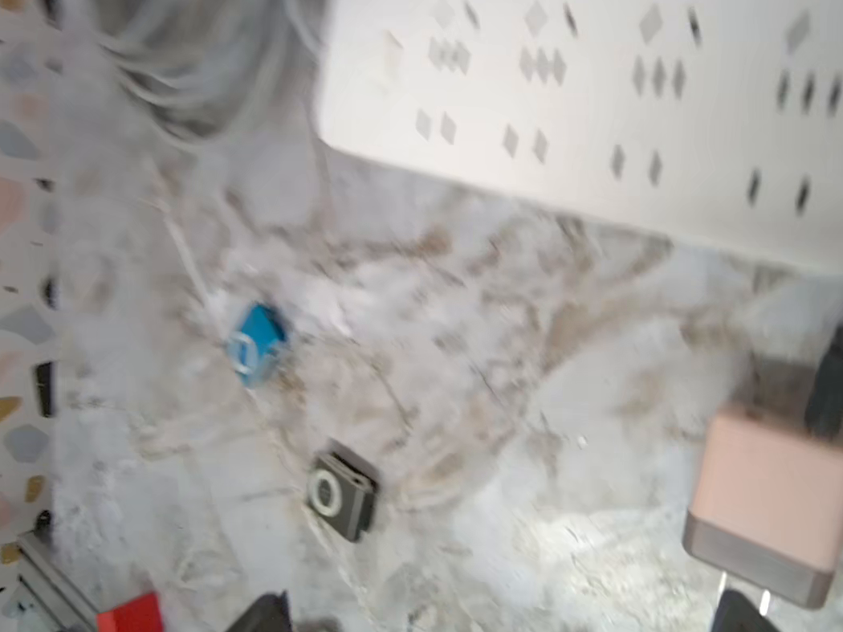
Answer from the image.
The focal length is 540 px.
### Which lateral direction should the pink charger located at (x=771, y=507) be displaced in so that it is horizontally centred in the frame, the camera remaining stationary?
left

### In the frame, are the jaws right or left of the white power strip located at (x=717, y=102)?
left

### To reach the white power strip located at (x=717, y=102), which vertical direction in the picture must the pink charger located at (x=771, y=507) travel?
up

